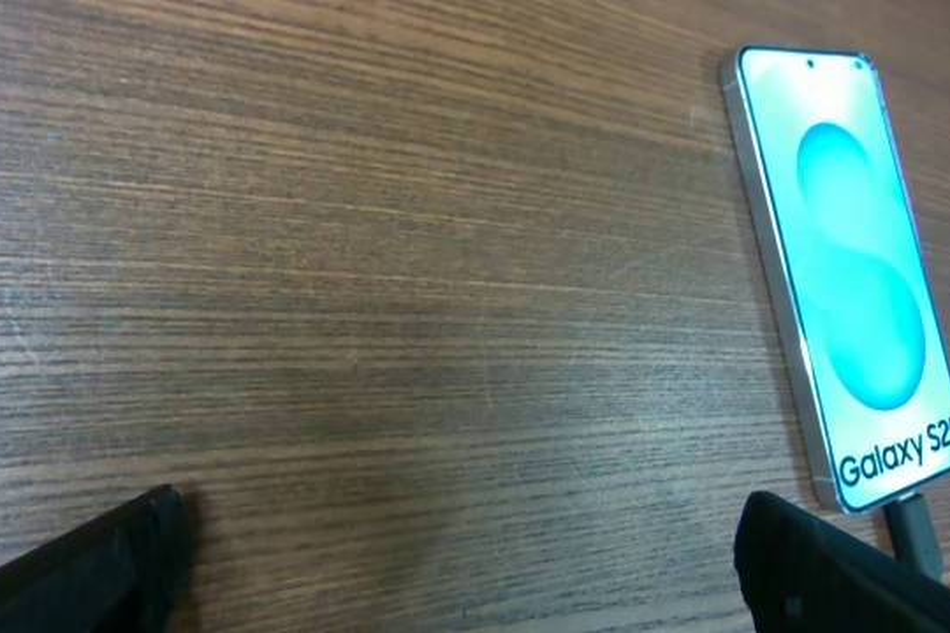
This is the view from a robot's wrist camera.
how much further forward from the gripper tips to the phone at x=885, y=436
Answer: The axial distance from the jaws to the phone at x=885, y=436 is 7.0 cm.
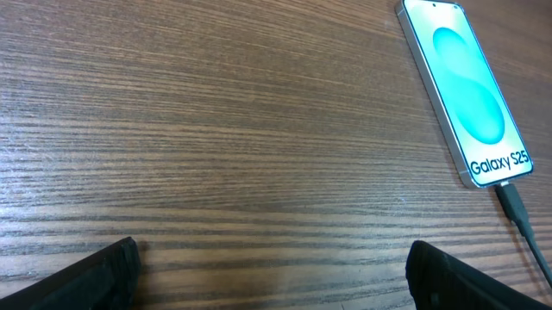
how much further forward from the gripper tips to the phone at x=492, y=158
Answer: The axial distance from the jaws to the phone at x=492, y=158 is 9.5 cm.
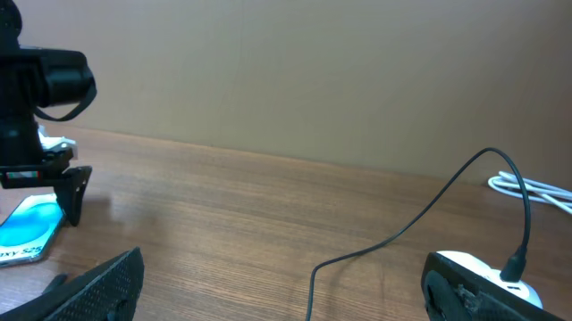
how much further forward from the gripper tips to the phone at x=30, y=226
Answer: The axial distance from the jaws to the phone at x=30, y=226 is 22.6 cm.
